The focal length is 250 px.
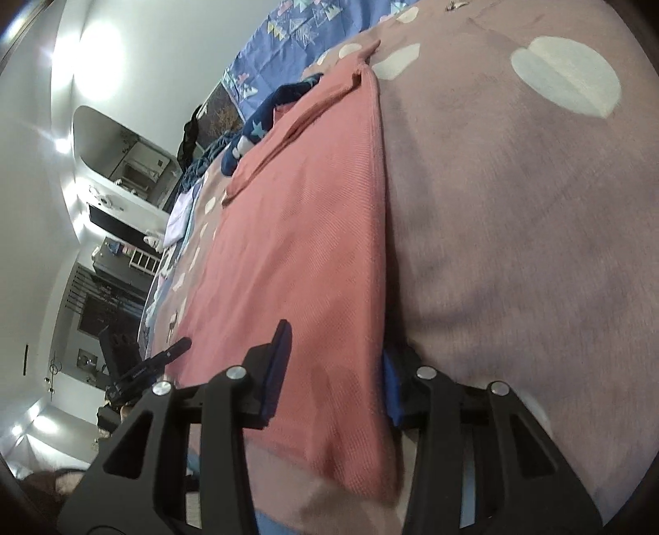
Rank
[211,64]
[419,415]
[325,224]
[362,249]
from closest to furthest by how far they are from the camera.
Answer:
[419,415] → [362,249] → [325,224] → [211,64]

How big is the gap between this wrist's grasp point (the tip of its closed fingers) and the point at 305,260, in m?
0.065

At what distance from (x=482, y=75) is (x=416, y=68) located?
8.3cm

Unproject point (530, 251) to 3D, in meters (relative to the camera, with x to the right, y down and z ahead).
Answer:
(0.074, -0.004, 0.073)

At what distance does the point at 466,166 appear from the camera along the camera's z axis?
0.107 metres

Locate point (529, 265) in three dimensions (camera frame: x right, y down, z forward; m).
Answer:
(0.073, 0.002, 0.071)

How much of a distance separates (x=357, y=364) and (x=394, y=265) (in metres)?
0.050

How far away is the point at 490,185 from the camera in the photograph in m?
0.094

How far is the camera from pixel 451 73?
12.9 cm

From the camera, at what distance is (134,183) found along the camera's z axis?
297.3cm

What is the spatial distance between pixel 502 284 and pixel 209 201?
38.91 inches

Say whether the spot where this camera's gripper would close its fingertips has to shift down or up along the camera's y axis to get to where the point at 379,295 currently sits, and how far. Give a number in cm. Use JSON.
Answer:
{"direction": "up", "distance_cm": 2.1}

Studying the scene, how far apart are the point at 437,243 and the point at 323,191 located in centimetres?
11.8

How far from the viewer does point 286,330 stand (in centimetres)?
11.4

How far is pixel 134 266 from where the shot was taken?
11.331ft

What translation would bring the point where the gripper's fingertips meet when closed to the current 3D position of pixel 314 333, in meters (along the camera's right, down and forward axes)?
(-0.010, 0.004, 0.008)

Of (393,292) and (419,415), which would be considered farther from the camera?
(393,292)

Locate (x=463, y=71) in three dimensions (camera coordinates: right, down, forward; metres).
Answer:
(0.092, -0.131, 0.120)

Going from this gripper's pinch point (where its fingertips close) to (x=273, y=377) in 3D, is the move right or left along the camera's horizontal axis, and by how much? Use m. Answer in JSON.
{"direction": "left", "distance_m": 0.022}

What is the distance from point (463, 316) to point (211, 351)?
0.253 m

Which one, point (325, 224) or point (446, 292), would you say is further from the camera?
point (325, 224)

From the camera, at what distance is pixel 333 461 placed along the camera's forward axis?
0.091 meters

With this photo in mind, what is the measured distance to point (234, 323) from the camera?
0.722 feet

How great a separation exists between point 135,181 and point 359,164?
171.60 inches

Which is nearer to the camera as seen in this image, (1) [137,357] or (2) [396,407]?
(2) [396,407]

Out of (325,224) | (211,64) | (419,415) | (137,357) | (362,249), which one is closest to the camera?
(419,415)

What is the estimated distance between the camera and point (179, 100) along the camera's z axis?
4.181 ft
